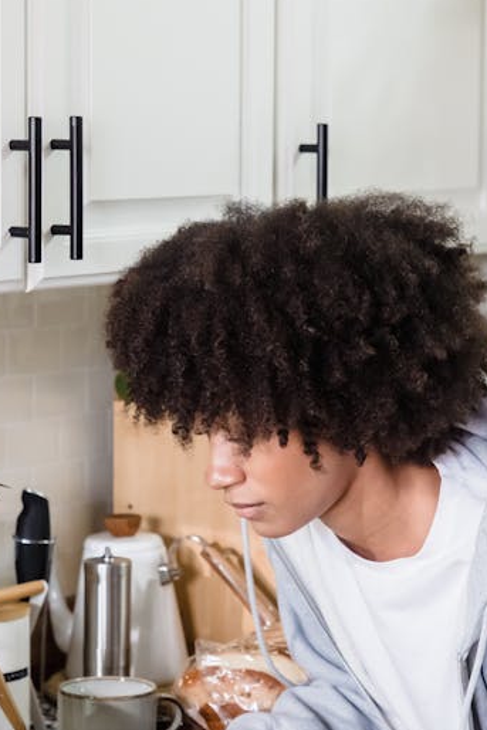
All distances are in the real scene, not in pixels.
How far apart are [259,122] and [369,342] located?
58cm

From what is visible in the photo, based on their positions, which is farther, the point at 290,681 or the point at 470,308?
the point at 290,681

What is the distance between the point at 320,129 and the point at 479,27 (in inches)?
14.4

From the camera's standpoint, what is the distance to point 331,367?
62.7 inches

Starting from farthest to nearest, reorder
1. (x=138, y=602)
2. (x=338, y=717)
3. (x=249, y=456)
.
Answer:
(x=138, y=602) → (x=338, y=717) → (x=249, y=456)

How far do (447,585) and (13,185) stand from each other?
1.85ft

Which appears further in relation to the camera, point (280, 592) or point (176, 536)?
point (176, 536)

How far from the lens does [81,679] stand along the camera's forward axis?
215 centimetres

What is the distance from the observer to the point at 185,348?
159cm

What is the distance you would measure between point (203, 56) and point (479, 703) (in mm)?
759

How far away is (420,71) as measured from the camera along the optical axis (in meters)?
2.33

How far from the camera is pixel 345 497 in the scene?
1.72m

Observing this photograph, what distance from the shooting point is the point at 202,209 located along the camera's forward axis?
82.1 inches

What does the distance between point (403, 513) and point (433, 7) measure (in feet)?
2.71

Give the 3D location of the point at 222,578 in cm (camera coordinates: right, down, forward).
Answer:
(-3, 26, 236)

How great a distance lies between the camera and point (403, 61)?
2302mm

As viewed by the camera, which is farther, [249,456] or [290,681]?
[290,681]

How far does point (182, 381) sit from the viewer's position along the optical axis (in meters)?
1.60

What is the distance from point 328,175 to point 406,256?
2.02 feet

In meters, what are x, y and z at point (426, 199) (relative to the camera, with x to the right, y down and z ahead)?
(0.23, -0.21, 2.41)

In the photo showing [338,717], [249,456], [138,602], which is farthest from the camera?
[138,602]

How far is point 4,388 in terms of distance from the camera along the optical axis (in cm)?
239

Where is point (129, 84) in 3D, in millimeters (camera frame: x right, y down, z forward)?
(-117, -288, 1967)
